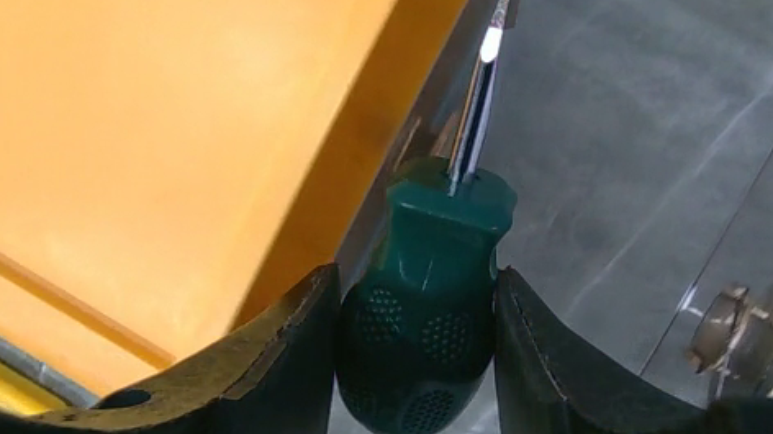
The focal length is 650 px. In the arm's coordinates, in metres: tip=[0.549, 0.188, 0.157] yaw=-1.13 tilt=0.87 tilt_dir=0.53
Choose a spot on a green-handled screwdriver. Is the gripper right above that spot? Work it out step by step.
Green-handled screwdriver: at (416, 326)
Going straight down, the gripper lands at: (415, 281)
Offset right in the picture ~ 0.004 m
Offset up in the picture ~ -0.006 m
Picture right, in the arm's axes = (cos(yaw), sin(yaw)) = (cos(-1.13), sin(-1.13)) = (0.427, -0.904)
Picture up, in the arm's axes = (-sin(yaw), cos(yaw)) = (0.904, 0.427)
Move = offset right * picture right + offset up * picture up = 0.004 * (0.427, -0.904) + (-0.006) * (0.904, 0.427) = (-0.004, -0.006) m
Target = tip + move = (0.549, 0.188) + (-0.004, -0.006) = (0.545, 0.182) m
Length of the move = sqrt((-0.004)**2 + (-0.006)**2) = 0.007 m
Lined up (within 0.02 m)? 0.007 < 0.02, so yes
